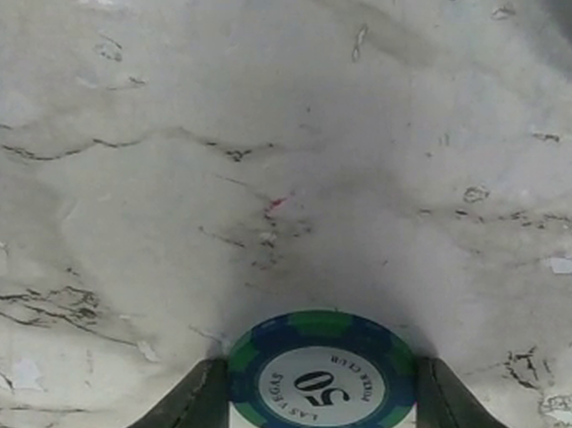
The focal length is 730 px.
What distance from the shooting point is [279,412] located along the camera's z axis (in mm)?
149

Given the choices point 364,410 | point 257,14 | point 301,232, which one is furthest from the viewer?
point 364,410

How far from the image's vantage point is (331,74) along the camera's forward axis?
108 millimetres

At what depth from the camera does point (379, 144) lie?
4.48 inches

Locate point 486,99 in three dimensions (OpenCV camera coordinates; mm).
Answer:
(30, -17, 108)

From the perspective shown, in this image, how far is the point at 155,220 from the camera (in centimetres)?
12.7

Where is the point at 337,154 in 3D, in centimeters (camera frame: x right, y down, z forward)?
(0.8, -0.9, 11.6)

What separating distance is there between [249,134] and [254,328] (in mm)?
44

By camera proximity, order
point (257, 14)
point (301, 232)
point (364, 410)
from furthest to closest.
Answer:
point (364, 410) → point (301, 232) → point (257, 14)

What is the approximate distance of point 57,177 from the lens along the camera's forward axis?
0.124 metres

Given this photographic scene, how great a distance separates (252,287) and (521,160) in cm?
5.3

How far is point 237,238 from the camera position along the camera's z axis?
5.05 inches

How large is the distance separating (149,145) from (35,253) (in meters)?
0.034

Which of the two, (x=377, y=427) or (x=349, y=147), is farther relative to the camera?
(x=377, y=427)

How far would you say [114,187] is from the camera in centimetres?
12.4

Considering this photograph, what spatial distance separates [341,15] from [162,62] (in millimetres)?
27

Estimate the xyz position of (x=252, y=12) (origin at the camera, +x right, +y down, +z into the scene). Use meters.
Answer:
(-0.004, -0.028, 0.103)

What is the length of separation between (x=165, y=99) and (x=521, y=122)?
54 mm

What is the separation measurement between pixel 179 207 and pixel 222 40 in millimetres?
31

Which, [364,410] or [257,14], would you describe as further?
[364,410]

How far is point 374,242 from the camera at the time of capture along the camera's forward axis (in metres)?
0.126

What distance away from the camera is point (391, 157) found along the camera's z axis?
115 millimetres

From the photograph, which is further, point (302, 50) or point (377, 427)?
point (377, 427)
